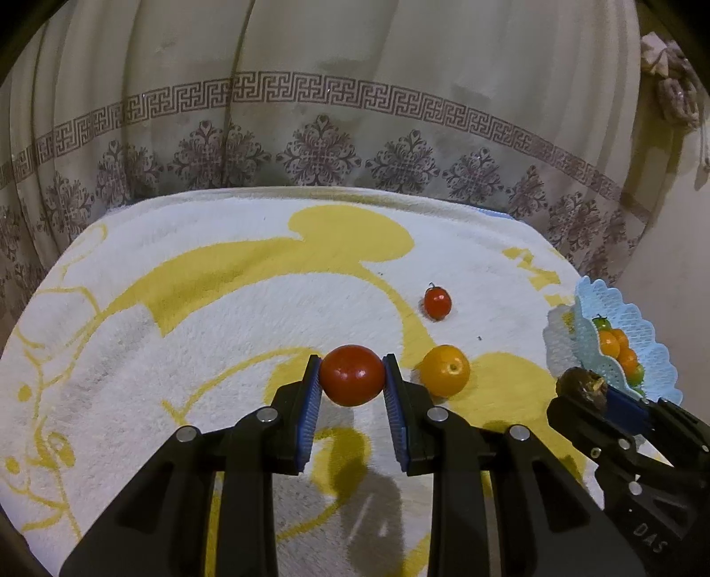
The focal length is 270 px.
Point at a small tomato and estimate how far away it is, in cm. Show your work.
Location: (437, 302)
Edge pixels: (430, 318), (443, 288)
Apparent size = √((443 − 430)² + (318 − 288)²) = 33 px
Physical size ≈ 3.0 cm
Distance = focal length × physical size / apparent size = 270 × 3.0 / 33 = 24.5 cm
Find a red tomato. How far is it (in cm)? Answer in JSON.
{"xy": [352, 375], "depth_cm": 10.4}
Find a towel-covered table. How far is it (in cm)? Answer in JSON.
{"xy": [177, 319], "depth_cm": 18.6}
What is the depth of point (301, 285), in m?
0.243
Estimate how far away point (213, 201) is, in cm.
32.9
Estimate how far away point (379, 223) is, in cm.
35.2
